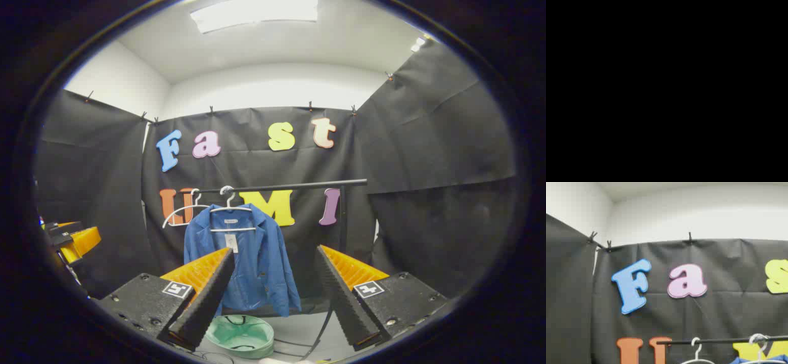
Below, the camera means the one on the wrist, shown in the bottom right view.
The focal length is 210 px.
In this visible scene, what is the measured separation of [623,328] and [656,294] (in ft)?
0.897

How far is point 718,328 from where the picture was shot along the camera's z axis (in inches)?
37.93

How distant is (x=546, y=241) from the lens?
0.950 m

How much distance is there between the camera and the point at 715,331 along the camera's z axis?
955 millimetres

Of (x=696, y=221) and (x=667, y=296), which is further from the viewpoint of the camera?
(x=696, y=221)

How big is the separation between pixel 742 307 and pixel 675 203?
151.0cm

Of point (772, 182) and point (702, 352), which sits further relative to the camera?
point (772, 182)

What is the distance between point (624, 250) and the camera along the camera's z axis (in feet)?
4.169

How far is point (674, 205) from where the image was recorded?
2.025 meters

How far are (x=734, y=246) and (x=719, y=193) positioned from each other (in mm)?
1166

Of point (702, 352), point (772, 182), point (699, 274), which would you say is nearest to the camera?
point (702, 352)

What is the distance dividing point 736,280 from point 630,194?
1.831 meters

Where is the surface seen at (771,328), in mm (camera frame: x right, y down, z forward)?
(543, 304, 903)

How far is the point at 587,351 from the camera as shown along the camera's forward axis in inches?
37.04

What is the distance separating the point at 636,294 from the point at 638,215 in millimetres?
1269

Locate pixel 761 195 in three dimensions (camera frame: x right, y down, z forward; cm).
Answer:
(90.6, -100.1, 184.2)

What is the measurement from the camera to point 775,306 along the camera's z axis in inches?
37.44

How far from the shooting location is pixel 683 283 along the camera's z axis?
1.104m

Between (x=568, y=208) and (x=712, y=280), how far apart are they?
1512 millimetres

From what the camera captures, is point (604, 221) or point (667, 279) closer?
point (667, 279)

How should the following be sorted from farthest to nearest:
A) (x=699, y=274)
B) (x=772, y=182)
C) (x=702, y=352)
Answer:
1. (x=772, y=182)
2. (x=699, y=274)
3. (x=702, y=352)

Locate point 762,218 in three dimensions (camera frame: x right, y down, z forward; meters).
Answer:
(0.834, -0.632, 1.685)

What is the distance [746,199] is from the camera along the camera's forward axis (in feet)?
6.153
